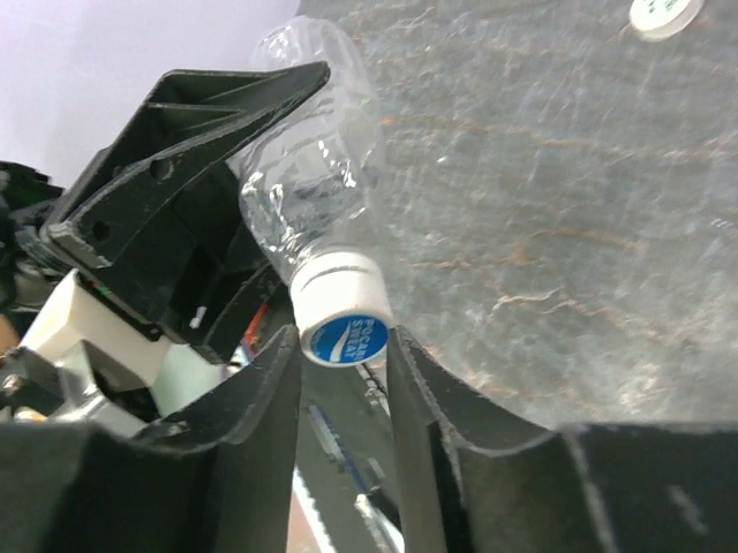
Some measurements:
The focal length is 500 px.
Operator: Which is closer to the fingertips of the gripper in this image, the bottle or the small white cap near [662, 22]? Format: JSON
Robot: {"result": "bottle"}
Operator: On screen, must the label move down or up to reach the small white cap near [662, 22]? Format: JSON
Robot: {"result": "up"}
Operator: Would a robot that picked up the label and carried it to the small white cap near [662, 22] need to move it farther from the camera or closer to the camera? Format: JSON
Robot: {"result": "farther"}
